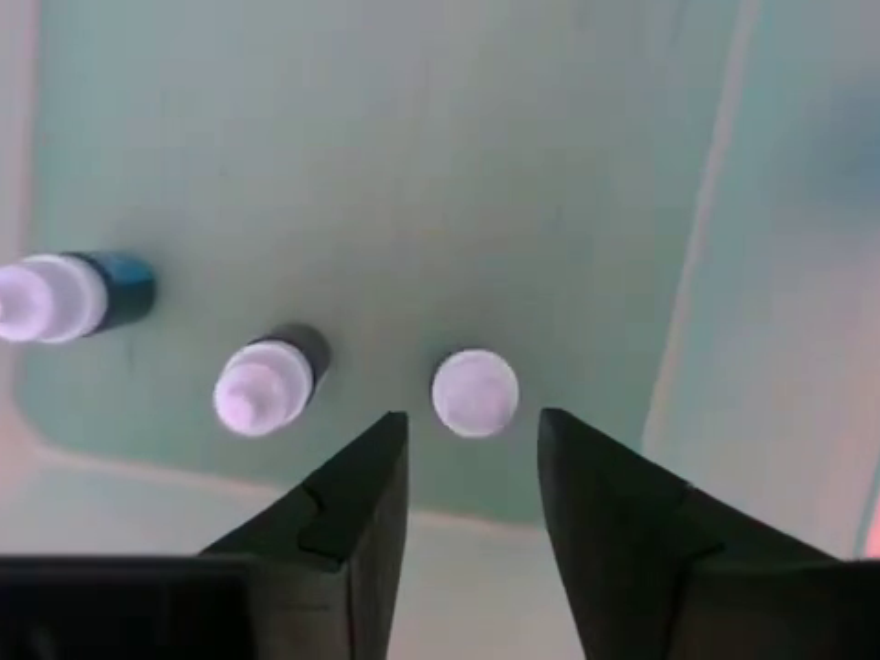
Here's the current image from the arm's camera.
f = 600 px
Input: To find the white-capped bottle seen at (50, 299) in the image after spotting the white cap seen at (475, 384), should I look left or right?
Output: Left.
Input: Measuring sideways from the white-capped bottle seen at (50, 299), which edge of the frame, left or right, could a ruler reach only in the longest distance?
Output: Right.
